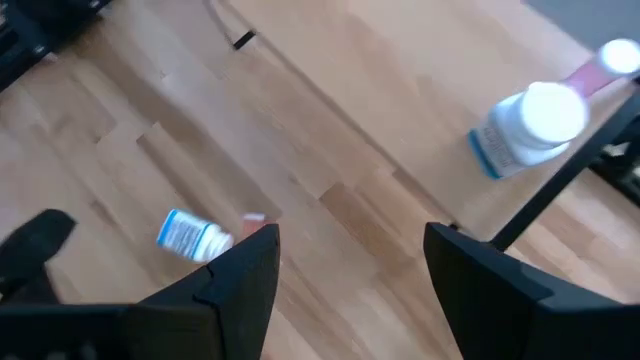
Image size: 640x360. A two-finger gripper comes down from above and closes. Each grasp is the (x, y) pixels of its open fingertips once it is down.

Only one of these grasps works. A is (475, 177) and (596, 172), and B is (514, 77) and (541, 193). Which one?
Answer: B

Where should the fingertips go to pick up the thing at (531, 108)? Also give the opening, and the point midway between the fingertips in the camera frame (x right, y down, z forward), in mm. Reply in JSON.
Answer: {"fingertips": [[491, 91], [559, 172]], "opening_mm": 72, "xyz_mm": [138, -35, 225]}

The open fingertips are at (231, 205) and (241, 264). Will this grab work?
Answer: No

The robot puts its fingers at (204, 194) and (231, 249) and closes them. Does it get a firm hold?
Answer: No

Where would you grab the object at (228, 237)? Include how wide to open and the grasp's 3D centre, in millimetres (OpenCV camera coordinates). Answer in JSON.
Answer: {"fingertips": [[191, 263], [212, 213]], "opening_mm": 69, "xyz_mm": [-162, 75, 422]}

